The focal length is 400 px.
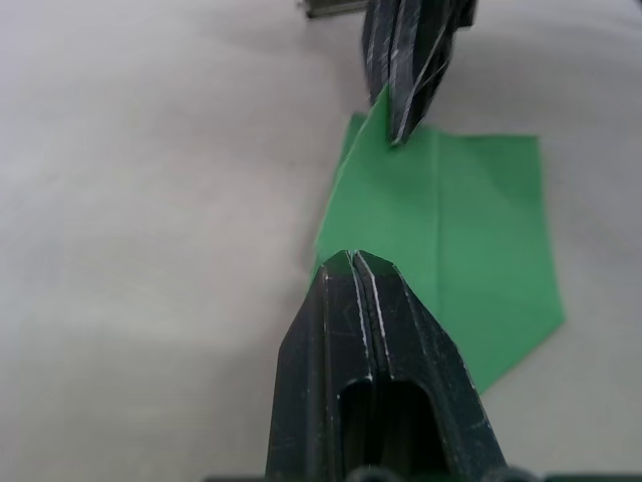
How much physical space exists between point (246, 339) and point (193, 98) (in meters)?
0.11

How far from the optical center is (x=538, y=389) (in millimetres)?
100

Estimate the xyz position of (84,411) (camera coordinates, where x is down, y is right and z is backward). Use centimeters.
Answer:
(4.0, -5.5, -9.1)

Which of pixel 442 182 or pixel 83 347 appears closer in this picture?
pixel 83 347

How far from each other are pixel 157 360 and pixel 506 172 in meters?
0.13

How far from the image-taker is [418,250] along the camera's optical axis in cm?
11.4

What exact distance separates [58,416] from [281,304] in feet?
0.19

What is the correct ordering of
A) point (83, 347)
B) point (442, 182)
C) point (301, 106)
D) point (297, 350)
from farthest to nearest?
point (301, 106) → point (442, 182) → point (83, 347) → point (297, 350)

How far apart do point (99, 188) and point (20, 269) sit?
0.04 meters

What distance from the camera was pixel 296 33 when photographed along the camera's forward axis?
0.20 m

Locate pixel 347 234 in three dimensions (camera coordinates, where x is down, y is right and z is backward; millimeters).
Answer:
(-2, 8, -114)

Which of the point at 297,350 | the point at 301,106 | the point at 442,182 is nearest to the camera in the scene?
the point at 297,350

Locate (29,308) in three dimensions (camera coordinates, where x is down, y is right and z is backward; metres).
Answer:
(0.019, -0.079, -0.106)

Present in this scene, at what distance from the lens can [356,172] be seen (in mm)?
128

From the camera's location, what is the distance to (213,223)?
12.6 cm

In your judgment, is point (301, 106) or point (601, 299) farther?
point (301, 106)

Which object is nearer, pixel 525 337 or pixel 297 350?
pixel 297 350

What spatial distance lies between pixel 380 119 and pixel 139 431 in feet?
0.39

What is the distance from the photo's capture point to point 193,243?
0.397ft

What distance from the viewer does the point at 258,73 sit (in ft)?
0.58

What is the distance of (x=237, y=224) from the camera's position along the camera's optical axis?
0.415 feet

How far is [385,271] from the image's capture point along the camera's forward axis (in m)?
0.08

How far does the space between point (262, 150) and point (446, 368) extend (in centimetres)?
11.0
